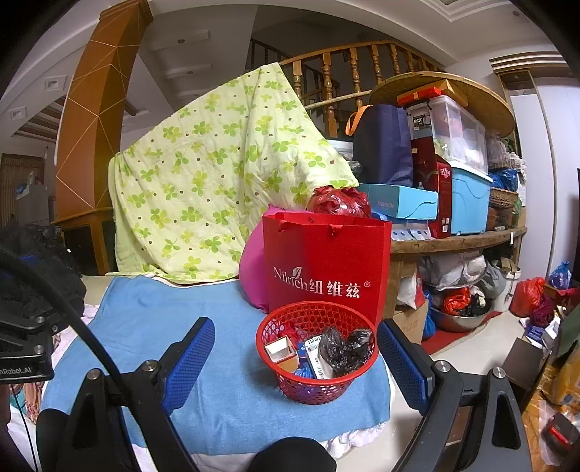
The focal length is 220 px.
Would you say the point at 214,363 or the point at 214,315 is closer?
the point at 214,363

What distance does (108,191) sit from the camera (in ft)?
3.298

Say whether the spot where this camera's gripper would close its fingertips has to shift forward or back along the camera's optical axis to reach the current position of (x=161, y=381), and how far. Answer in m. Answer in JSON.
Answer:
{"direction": "back", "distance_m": 0.062}

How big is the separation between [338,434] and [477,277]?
1.265 meters

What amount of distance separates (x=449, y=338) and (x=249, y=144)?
1624 millimetres

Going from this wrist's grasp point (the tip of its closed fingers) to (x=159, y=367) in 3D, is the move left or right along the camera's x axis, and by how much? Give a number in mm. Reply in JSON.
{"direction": "left", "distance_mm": 59}

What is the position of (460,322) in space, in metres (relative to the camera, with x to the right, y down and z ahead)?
(1.031, 0.411, 1.042)

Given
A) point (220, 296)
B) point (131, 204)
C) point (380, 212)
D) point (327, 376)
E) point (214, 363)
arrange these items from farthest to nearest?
point (131, 204) → point (220, 296) → point (380, 212) → point (214, 363) → point (327, 376)

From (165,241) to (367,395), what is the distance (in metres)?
1.204

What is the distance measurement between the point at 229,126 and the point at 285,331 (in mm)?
1255

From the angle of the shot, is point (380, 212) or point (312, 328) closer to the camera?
point (312, 328)

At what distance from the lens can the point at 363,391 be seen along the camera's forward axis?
0.417 meters

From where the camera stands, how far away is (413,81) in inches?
28.51

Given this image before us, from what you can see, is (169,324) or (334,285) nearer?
(334,285)

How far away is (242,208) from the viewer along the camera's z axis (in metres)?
1.223

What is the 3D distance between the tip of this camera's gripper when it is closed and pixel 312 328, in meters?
0.430

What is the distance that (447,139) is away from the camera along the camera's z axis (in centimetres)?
72.0

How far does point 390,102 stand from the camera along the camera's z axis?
3.303 ft

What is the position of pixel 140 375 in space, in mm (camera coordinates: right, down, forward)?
(-64, 50, 67)

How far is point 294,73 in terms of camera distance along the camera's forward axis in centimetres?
123.4

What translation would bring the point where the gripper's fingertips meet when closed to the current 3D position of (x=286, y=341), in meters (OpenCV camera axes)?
(-0.014, 0.126, 0.274)

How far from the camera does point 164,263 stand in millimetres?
1066

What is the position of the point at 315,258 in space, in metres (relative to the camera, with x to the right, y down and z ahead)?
(0.050, 0.006, 0.512)

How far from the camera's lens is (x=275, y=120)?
1060 millimetres

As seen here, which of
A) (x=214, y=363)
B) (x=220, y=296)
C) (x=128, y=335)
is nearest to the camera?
(x=214, y=363)

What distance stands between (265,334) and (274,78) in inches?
59.21

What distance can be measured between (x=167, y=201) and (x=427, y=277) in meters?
1.618
